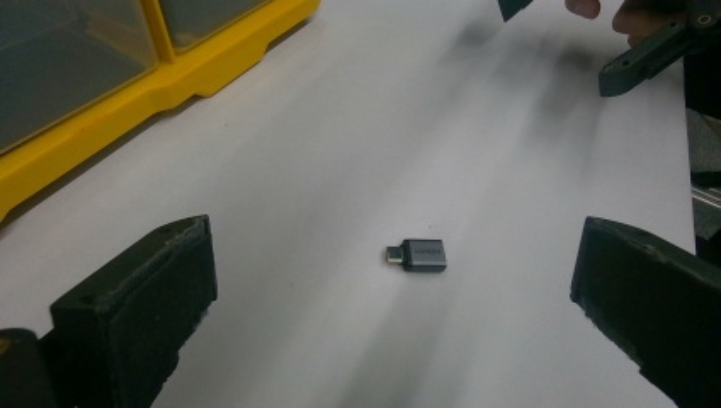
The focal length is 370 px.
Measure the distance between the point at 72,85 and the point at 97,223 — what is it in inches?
2.38

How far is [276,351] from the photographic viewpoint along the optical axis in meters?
0.144

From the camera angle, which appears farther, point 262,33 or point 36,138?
point 262,33

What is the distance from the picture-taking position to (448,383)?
0.477 feet

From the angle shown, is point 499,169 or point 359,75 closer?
point 499,169

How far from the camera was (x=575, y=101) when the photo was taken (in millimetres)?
273

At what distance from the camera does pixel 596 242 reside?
0.268 ft

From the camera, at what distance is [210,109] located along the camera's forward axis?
0.216 m

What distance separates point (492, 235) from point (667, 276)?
0.407ft

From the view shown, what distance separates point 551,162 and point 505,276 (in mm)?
94

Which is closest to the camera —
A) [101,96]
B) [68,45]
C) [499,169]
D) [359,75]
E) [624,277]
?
[624,277]

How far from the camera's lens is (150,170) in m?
0.185

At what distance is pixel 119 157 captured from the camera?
18.7 cm

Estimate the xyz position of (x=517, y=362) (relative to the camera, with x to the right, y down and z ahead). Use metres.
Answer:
(0.066, 0.067, 0.154)

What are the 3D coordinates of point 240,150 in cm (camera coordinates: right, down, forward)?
(-6.6, -2.9, 20.1)

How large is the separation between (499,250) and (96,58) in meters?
0.207

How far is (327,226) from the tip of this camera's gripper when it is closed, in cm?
7.2

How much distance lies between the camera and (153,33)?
179 millimetres

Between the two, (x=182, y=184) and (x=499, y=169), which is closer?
(x=182, y=184)

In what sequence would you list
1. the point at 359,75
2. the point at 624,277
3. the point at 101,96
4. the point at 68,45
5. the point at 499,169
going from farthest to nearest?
the point at 359,75 → the point at 499,169 → the point at 101,96 → the point at 68,45 → the point at 624,277

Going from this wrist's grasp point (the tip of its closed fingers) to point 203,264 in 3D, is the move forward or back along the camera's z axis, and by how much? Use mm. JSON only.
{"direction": "back", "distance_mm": 31}

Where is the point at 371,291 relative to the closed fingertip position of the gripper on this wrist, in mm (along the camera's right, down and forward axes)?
(-5, 31, 50)

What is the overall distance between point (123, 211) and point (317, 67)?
15.3cm

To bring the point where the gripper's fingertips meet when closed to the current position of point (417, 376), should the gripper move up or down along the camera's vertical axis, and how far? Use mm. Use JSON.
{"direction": "down", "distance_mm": 61}

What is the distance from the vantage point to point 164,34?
181mm

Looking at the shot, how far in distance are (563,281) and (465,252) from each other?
5.0 centimetres

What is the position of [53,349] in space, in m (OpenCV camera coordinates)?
(-0.046, 0.022, 0.055)
